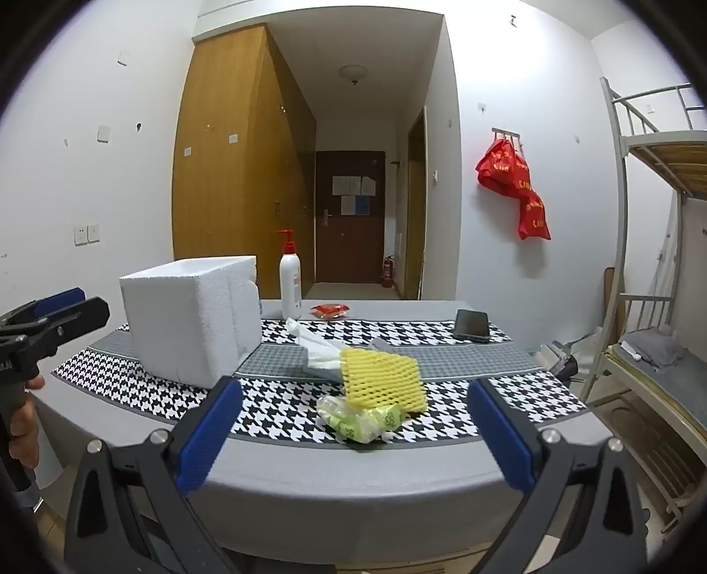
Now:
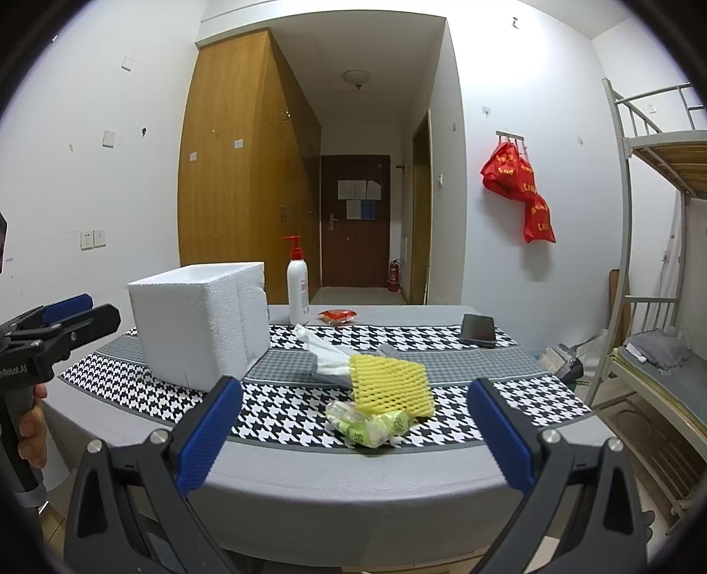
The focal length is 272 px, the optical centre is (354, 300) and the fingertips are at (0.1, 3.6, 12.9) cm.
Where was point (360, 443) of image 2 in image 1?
[351, 438]
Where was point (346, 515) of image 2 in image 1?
[337, 512]
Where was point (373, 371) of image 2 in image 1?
[364, 365]
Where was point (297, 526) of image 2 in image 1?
[288, 523]
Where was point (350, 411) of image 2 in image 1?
[341, 406]
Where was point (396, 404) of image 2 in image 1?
[388, 399]
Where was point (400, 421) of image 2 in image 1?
[391, 416]
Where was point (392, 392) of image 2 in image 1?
[383, 386]
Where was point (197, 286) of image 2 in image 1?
[188, 279]
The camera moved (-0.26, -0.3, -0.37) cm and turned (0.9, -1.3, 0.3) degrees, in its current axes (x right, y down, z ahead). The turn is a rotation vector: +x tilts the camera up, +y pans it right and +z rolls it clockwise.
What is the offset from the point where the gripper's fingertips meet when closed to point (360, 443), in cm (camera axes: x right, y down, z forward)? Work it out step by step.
In image 1: (351, 438)
Lens distortion: too large to triangulate
Estimated depth ≈ 24.9 cm
Right of the camera ≈ 0.6 cm
Down from the camera ≈ 14.5 cm
From the fingertips = (right, down, depth) − fingertips = (0.6, 14.5, 24.9) − (0.1, 3.6, 12.9) = (0.5, 10.9, 12.0) cm
Would closing now pinch that exact spot? no
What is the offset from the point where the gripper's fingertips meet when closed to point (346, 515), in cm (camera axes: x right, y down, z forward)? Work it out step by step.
In image 1: (337, 512)
Lens distortion: too large to triangulate
Estimated depth ≈ 18.9 cm
Right of the camera ≈ -0.7 cm
Down from the camera ≈ 19.6 cm
From the fingertips = (right, down, depth) − fingertips = (-0.7, 19.6, 18.9) − (0.1, 3.6, 12.9) = (-0.8, 16.0, 6.0) cm
Would closing now pinch that exact spot? no
